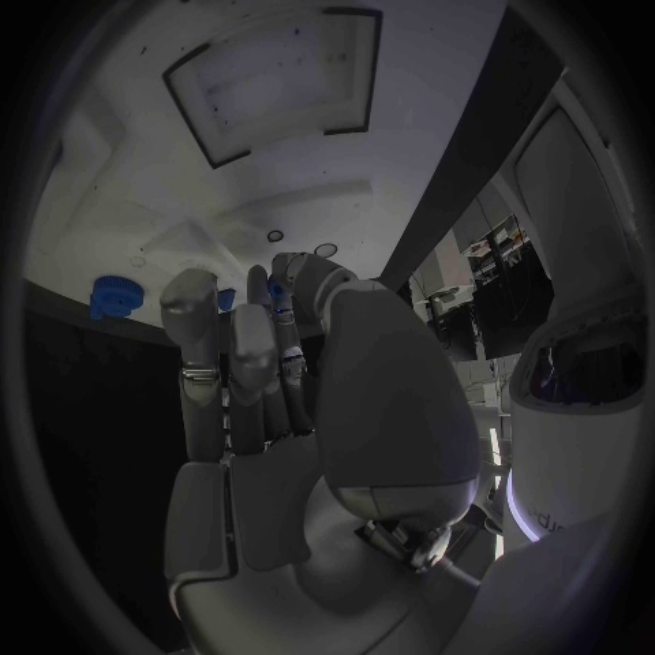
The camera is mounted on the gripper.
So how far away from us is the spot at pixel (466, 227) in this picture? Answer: Somewhere near 0.757 metres.
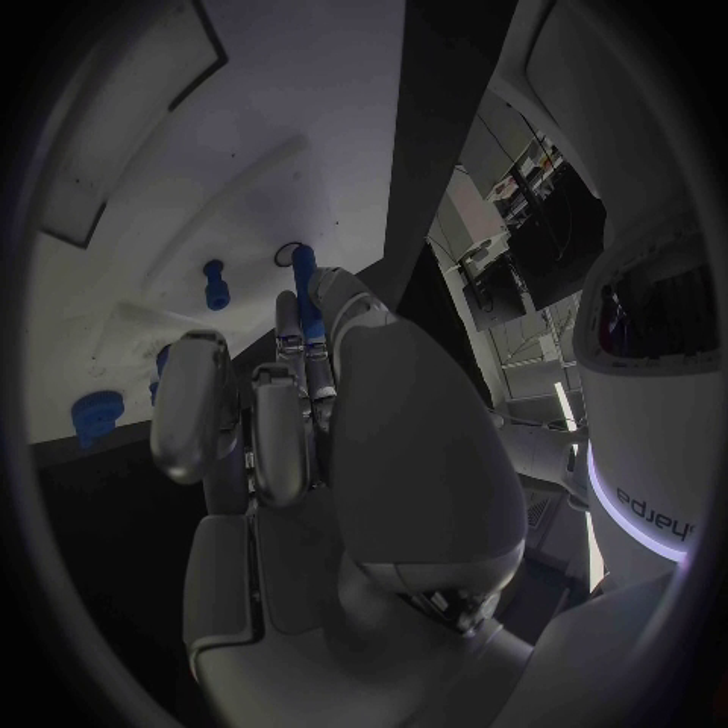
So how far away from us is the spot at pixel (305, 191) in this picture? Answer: Somewhere near 0.095 metres.
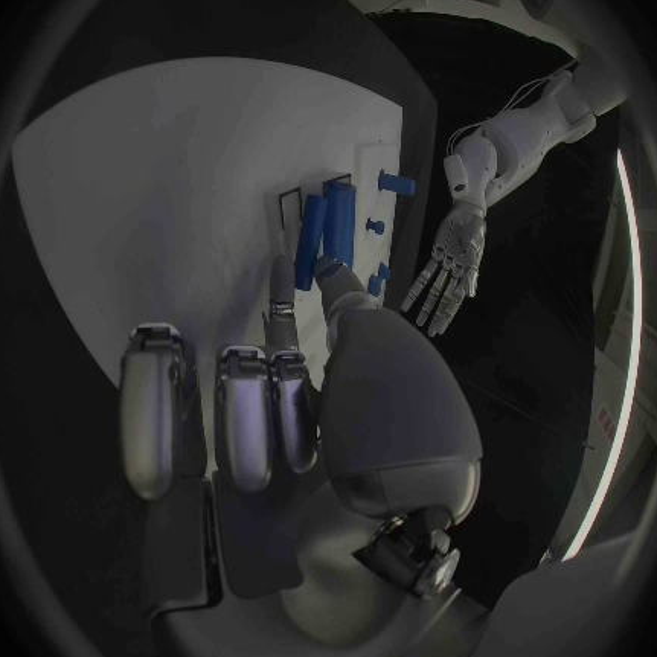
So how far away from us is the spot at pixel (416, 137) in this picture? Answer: Somewhere near 0.346 metres.
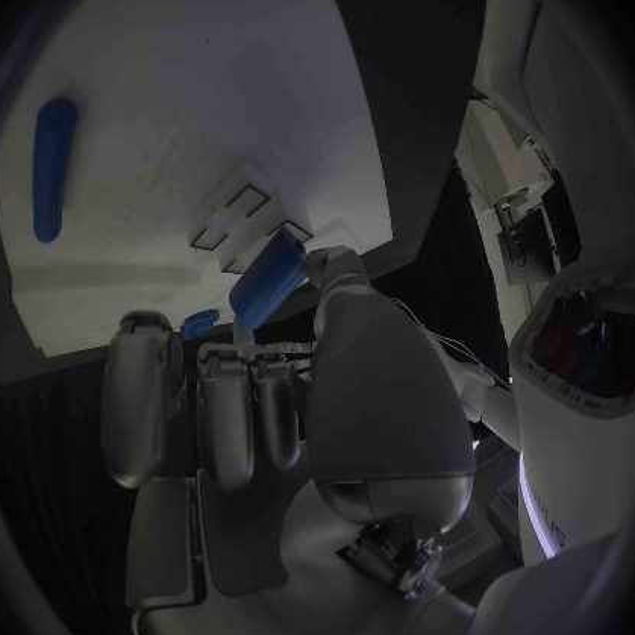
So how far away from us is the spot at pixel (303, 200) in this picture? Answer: Somewhere near 0.143 metres.
